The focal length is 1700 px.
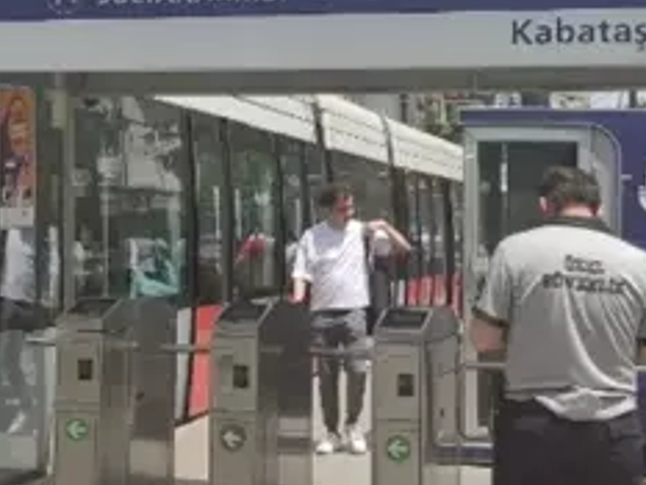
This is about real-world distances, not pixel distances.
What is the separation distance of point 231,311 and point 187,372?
16.3ft

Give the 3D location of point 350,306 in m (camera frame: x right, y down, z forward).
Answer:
(0.18, 0.41, 11.11)

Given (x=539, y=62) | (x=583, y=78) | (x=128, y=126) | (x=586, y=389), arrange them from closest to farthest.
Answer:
1. (x=586, y=389)
2. (x=539, y=62)
3. (x=583, y=78)
4. (x=128, y=126)

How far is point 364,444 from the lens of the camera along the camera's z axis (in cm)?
1128

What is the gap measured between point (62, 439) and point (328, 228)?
12.9ft

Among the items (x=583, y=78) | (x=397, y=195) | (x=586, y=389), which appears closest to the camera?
(x=586, y=389)

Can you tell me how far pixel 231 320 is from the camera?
24.6 ft

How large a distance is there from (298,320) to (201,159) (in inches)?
202

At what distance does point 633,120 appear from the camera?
13096mm

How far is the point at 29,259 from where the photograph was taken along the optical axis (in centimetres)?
963

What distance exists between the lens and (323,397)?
11.3 meters

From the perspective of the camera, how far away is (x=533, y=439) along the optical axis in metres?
5.57

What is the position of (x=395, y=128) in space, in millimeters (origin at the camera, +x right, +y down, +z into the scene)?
(883, -1409, 21273)

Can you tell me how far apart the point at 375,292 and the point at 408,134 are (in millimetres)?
7294

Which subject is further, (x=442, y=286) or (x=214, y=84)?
(x=442, y=286)

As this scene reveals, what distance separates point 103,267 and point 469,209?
3471mm

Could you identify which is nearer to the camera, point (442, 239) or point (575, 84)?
point (575, 84)

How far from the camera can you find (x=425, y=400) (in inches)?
283

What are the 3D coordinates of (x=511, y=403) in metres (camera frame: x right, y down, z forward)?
(0.61, 0.52, 5.65)

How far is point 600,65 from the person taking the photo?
6525mm

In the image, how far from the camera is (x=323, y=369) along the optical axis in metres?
11.3

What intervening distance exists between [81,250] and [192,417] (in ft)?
7.97

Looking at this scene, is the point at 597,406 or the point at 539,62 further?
the point at 539,62
